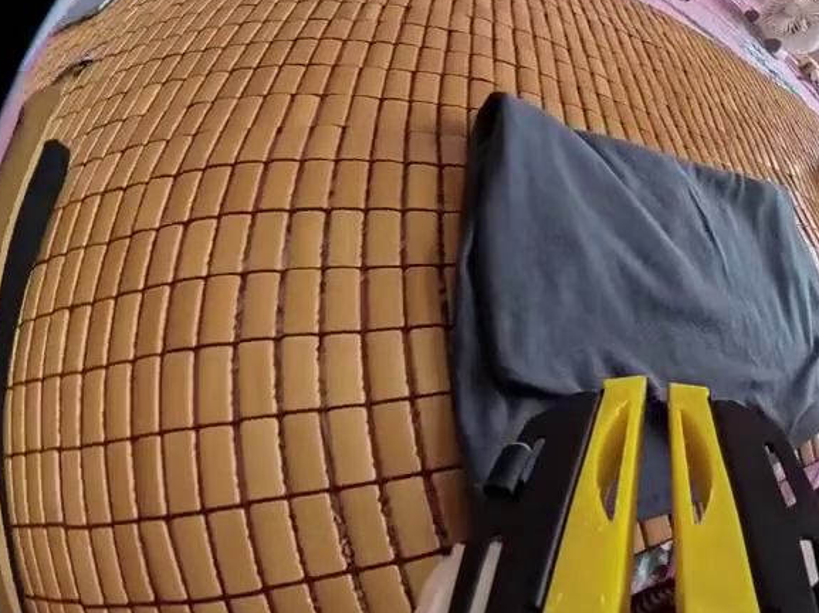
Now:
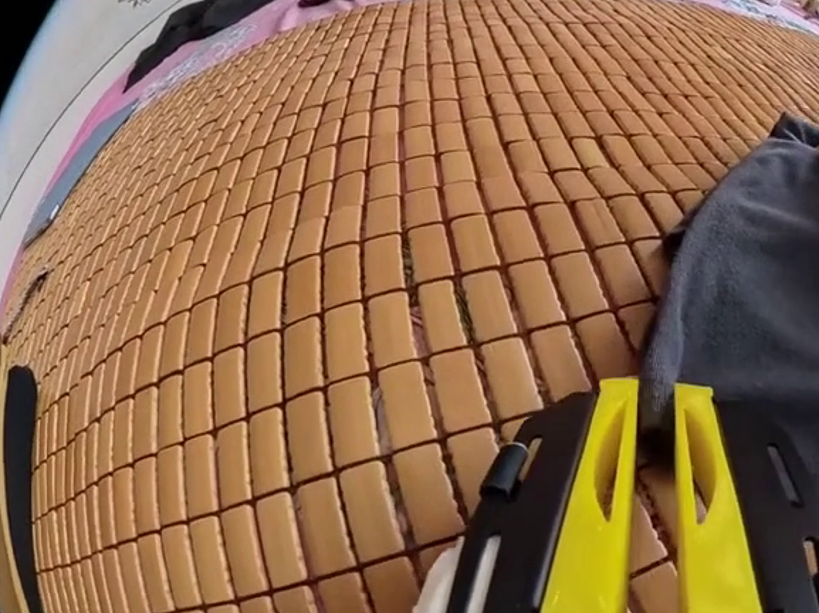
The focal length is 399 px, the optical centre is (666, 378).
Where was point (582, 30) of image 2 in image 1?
[641, 47]
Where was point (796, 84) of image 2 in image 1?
[776, 146]
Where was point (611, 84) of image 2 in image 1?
[657, 109]
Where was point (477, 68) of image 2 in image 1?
[568, 55]
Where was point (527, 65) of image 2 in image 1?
[602, 68]
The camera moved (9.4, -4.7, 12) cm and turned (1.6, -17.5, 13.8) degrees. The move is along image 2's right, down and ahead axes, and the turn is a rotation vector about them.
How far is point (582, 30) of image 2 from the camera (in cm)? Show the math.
Match in image 1: (641, 47)
Lens distortion: too large to triangulate
Estimated depth ≈ 36.7 cm
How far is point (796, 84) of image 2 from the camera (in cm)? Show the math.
Match in image 1: (776, 146)
Lens distortion: too large to triangulate
Estimated depth ≈ 44.8 cm
